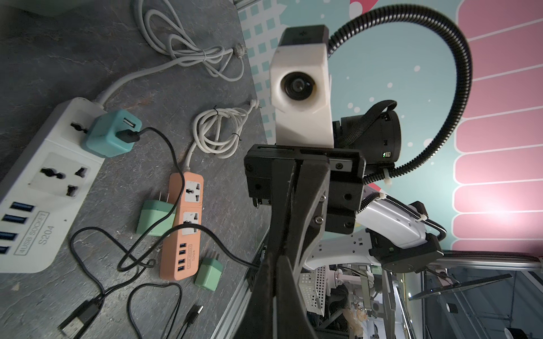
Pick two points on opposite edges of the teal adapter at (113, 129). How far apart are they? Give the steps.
True size ≈ 5.3 cm
Endpoints: (102, 157), (122, 109)
Size in pixels = √((122 - 102)² + (157 - 109)²) = 52 px
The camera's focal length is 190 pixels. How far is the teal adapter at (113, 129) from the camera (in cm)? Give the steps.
Distance = focal length × true size / size in pixels = 190 × 5.3 / 52 = 19.4 cm
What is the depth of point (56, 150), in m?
0.182
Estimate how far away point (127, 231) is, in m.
0.257
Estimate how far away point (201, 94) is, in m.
0.432
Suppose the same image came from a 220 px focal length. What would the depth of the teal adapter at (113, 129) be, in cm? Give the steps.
Distance = focal length × true size / size in pixels = 220 × 5.3 / 52 = 22.4 cm
